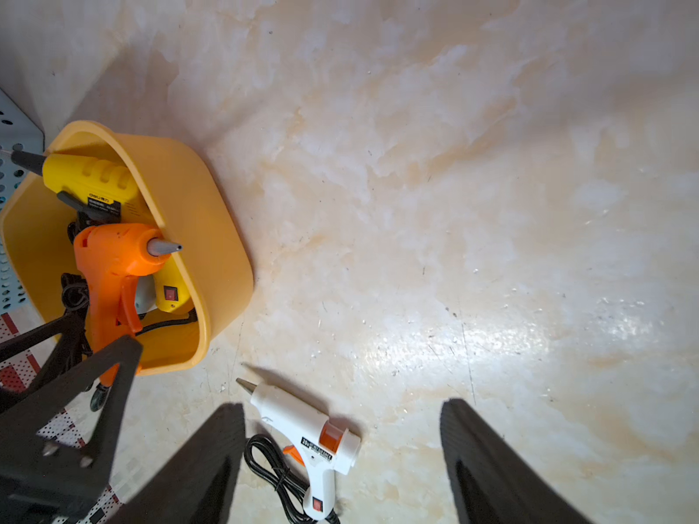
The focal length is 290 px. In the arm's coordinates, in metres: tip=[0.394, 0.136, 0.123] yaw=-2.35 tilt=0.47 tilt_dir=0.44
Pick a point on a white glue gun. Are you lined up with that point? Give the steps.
White glue gun: at (325, 448)
Spot straight below the gripper: (413, 290)
Error right in the image: about -0.058 m
Error up in the image: about -0.140 m
Image right, in the arm's axes = (cos(yaw), sin(yaw)) = (cos(-2.35), sin(-2.35)) = (-0.703, -0.711)
Image up, in the arm's axes = (-sin(yaw), cos(yaw)) = (0.711, -0.703)
Move = error right * image right + error up * image up = -0.058 * (-0.703, -0.711) + (-0.140) * (0.711, -0.703) = (-0.059, 0.140) m
New position = tip + move = (0.394, 0.136) + (-0.059, 0.140) = (0.335, 0.276) m
Distance to move = sqrt((-0.059)^2 + 0.140^2) = 0.152 m
Lined up (within 0.02 m)? 0.152 >= 0.02, so no
